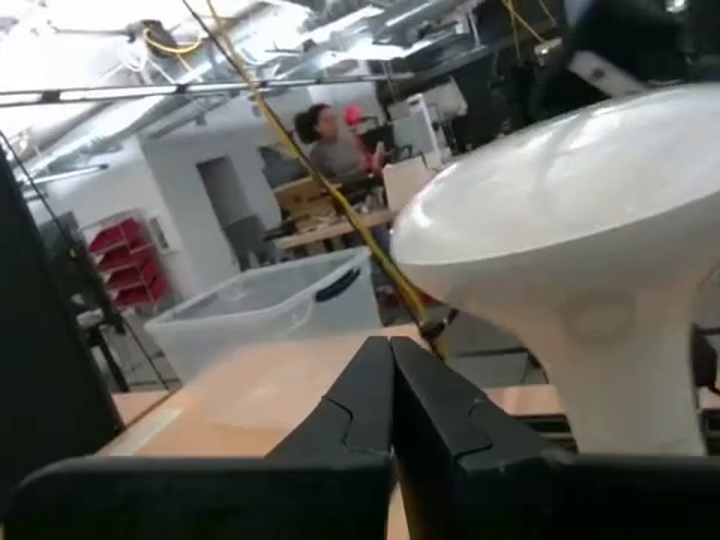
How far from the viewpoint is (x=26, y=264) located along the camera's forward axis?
95.3 centimetres

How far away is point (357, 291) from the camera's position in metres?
0.940

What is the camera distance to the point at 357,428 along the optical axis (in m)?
0.064

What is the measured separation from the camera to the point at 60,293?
39.49 inches

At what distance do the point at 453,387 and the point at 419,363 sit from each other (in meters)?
0.012

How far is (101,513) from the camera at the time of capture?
0.035 meters

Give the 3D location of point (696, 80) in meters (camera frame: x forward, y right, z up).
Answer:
(0.206, 0.142, 0.080)

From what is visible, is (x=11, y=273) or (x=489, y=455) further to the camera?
(x=11, y=273)

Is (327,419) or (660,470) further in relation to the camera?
(327,419)

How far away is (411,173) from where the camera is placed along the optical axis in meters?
2.388

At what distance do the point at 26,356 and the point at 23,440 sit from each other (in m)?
0.167

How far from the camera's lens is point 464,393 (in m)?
0.077

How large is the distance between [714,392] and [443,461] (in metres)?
0.756

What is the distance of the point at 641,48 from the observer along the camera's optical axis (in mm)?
206

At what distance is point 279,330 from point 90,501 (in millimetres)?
809

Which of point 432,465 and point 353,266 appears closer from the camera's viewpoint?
point 432,465

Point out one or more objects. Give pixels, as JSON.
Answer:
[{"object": "white bulb", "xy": [618, 257]}]

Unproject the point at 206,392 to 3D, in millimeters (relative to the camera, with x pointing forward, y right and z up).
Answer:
(1029, -329, -262)
